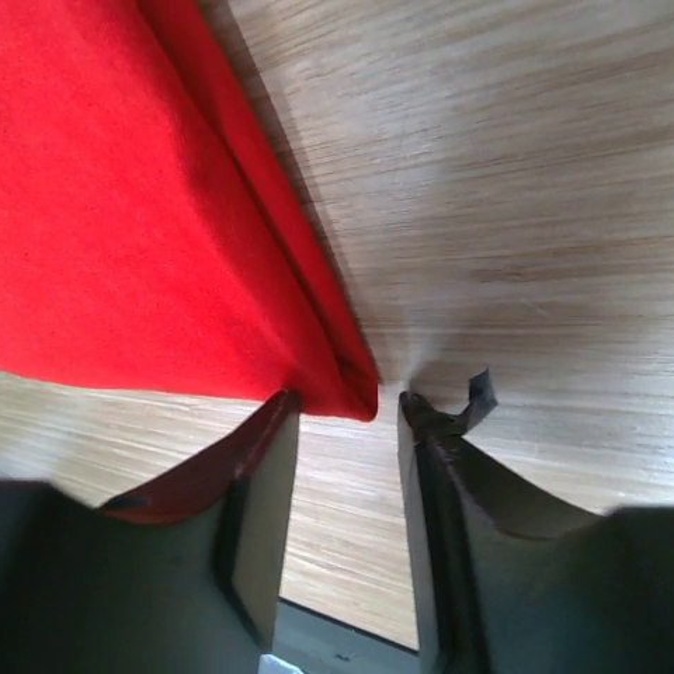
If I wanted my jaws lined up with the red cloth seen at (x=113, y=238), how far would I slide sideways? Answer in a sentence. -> To be in line with the red cloth seen at (x=113, y=238), the fingertips should slide 6.4 cm left.
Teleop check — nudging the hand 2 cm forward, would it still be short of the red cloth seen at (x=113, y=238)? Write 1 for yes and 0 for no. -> 1
